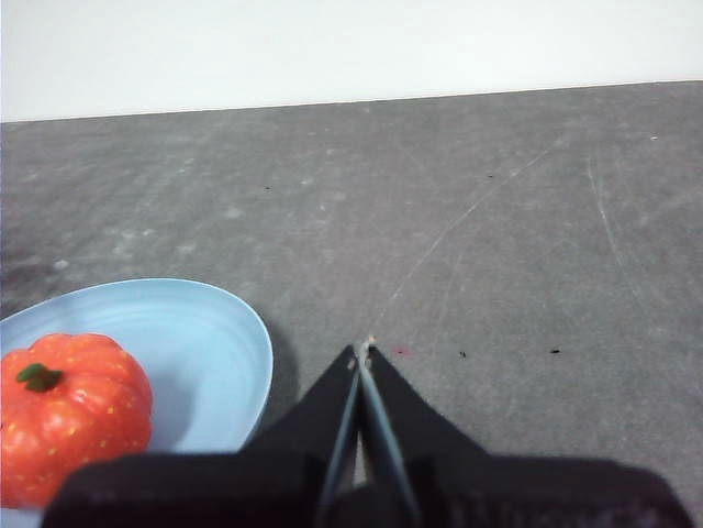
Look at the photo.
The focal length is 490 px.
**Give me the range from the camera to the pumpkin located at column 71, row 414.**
8.1 inches

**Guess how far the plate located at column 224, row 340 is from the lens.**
12.1 inches

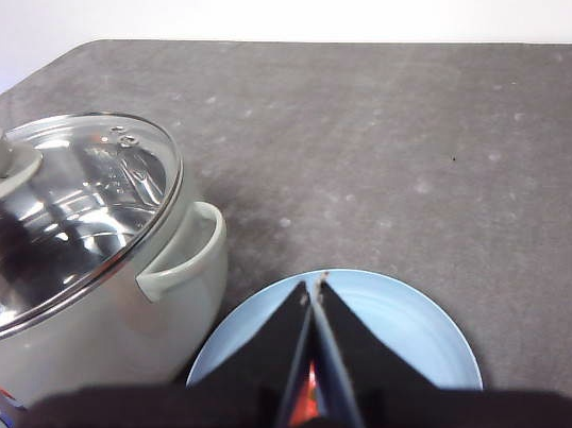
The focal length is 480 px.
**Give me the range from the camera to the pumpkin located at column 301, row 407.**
4.1 inches

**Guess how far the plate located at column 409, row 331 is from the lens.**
14.2 inches

